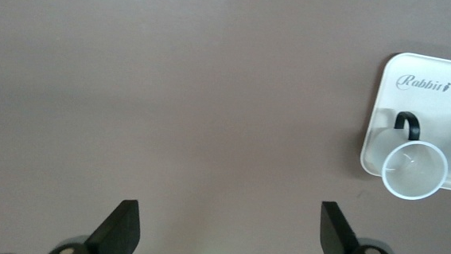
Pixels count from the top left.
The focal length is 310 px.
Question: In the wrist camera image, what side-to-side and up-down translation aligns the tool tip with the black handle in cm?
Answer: 25.6 centimeters right; 1.1 centimeters up

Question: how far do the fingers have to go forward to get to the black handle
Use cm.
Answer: 32.5 centimeters

